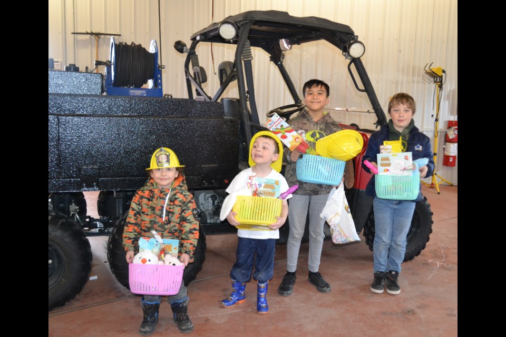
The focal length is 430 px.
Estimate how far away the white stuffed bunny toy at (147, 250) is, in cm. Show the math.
Edge pixels: (146, 238), (146, 264)
True size ≈ 17.0 cm
Size in pixels = 264 − 238 = 26 px
Depth = focal length × true size ÷ size in pixels = 430 × 17.0 ÷ 26 = 281.2 cm
